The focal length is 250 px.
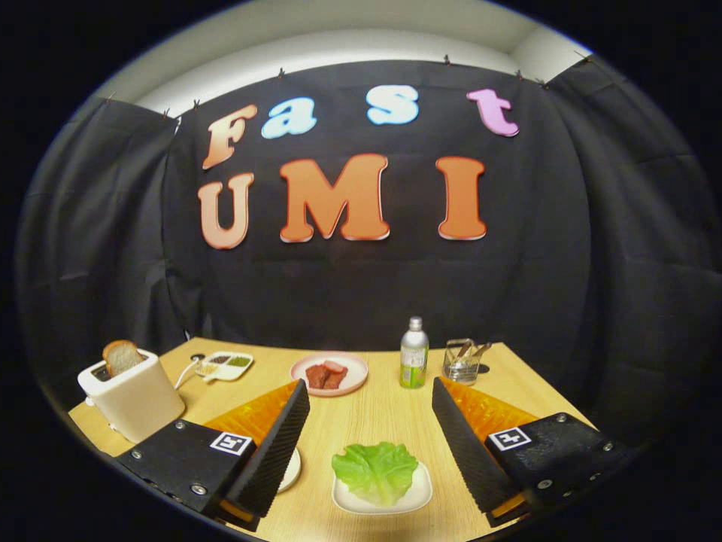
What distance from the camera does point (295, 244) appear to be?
808 millimetres

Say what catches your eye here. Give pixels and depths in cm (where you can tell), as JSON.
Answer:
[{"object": "pink plate", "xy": [352, 385], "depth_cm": 50.0}, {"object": "white toaster", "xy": [134, 397]}, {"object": "small white dish", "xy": [225, 365], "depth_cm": 57.0}, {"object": "clear glass holder", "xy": [462, 363]}, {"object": "small white tray", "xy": [408, 503]}, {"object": "wooden worktop", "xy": [386, 421], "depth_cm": 39.8}]

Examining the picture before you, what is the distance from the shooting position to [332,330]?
83.3cm

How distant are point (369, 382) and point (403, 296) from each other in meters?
0.332

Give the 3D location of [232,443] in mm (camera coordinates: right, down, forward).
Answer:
(-49, 72, 59)

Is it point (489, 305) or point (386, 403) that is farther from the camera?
point (489, 305)

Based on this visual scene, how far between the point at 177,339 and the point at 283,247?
30.34 inches

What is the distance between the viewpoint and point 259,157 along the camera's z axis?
0.786 metres

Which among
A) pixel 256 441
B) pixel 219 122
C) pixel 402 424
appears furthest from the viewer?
pixel 219 122

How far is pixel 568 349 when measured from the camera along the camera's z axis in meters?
0.676

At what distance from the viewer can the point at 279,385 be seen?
531mm

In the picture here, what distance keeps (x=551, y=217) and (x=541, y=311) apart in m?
0.384

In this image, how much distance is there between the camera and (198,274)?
94.2 centimetres

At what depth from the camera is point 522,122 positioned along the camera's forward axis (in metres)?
0.611

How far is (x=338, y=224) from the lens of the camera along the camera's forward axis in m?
0.775

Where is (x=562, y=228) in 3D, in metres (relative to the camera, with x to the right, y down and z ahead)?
(0.702, -0.183, 0.643)

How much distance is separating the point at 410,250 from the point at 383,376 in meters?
0.430

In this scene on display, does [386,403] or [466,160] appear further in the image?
[466,160]
